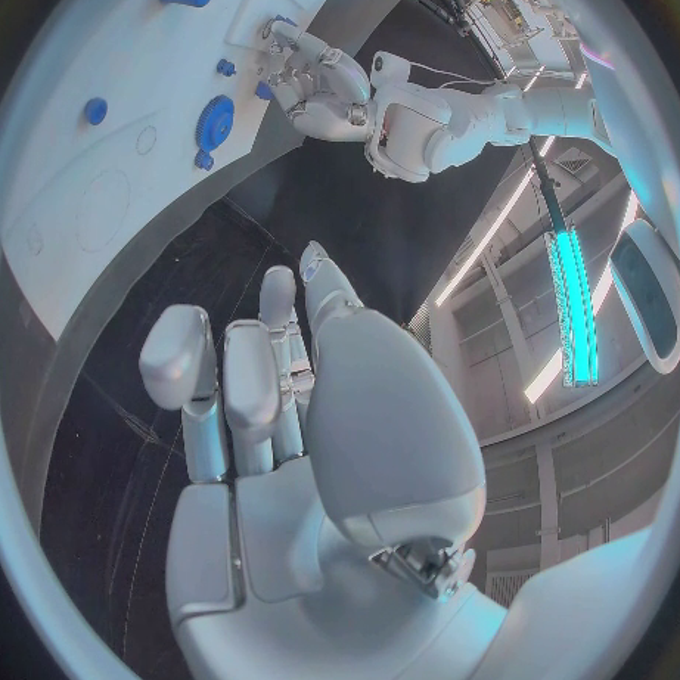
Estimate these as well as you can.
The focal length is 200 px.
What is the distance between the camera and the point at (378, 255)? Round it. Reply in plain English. The point at (378, 255) lies at roughly 116 centimetres from the camera.
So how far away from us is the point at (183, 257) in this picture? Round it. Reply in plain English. The point at (183, 257) is at a depth of 56 centimetres.
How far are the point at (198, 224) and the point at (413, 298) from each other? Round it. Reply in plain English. The distance from the point at (198, 224) to the point at (413, 298) is 134 centimetres.
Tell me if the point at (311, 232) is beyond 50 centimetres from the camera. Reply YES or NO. YES.
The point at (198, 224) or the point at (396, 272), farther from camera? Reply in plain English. Of the point at (198, 224) and the point at (396, 272), the more remote from the camera is the point at (396, 272).
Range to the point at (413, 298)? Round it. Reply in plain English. The distance from the camera to the point at (413, 298) is 138 centimetres.
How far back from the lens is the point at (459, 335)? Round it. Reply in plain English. The distance between the lens and the point at (459, 335) is 267 centimetres.
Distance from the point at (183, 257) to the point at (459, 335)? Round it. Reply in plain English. As the crow flies, the point at (459, 335) to the point at (183, 257) is 316 centimetres.
